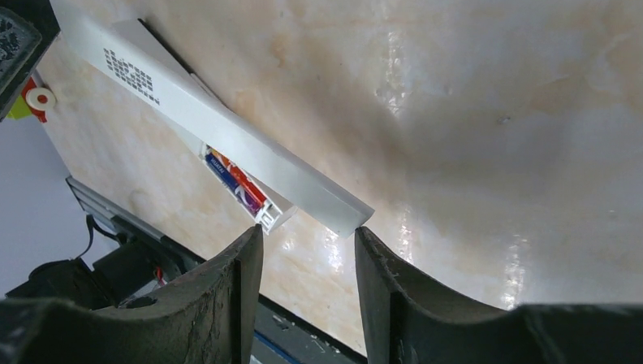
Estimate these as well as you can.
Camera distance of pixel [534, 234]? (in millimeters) About 123 millimeters.
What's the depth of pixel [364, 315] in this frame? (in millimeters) About 115 millimeters.
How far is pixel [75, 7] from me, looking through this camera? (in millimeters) About 138 millimeters.
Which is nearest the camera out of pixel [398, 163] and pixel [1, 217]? Pixel [398, 163].
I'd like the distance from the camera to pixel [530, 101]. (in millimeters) About 104 millimeters.
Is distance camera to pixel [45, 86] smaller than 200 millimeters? Nope.
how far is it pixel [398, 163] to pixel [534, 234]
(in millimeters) About 55 millimeters.
